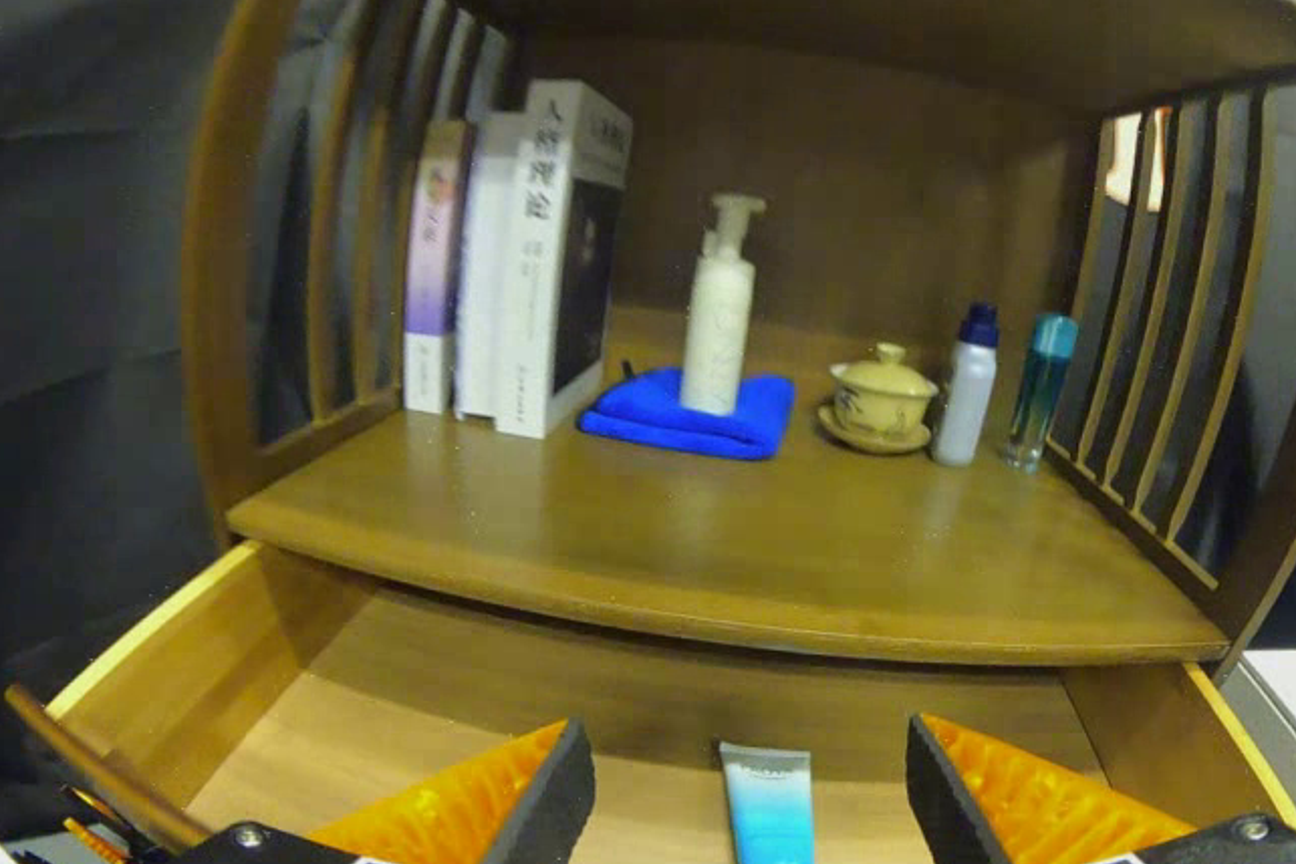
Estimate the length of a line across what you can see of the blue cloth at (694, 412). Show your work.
Real size: about 14.1 cm
Edge pixels: (592, 405), (787, 420)
Size in the image = sqrt((787 - 592)^2 + (420 - 405)^2) = 196 px
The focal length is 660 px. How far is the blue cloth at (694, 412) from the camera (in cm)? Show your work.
Depth = focal length * real size / size in the image = 660 * 14.1 / 196 = 47.5 cm
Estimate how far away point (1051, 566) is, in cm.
34.2
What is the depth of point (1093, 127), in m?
0.476
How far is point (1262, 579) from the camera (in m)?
0.252
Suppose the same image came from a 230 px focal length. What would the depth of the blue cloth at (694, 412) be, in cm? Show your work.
Depth = focal length * real size / size in the image = 230 * 14.1 / 196 = 16.5 cm
